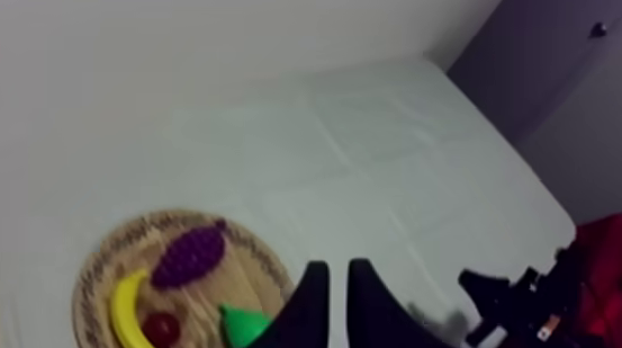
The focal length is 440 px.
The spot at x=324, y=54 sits 38.4 in from the camera.
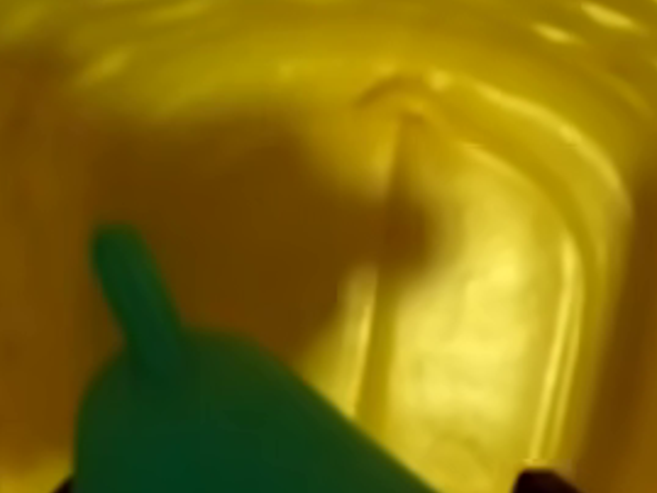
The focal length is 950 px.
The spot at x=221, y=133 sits 7.9 in from the camera.
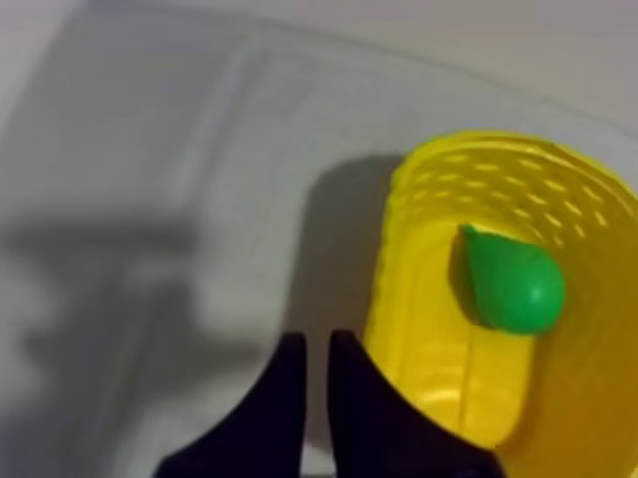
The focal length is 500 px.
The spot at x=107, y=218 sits 14.7 in from the camera.
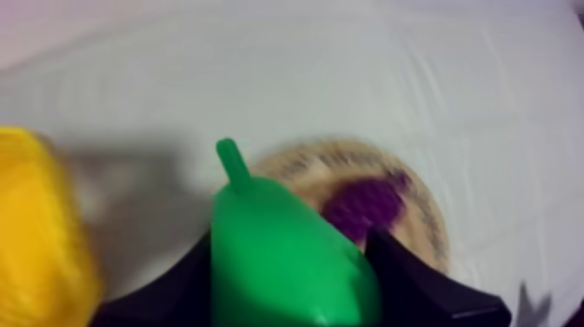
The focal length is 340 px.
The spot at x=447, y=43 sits 20.0 in from the camera.
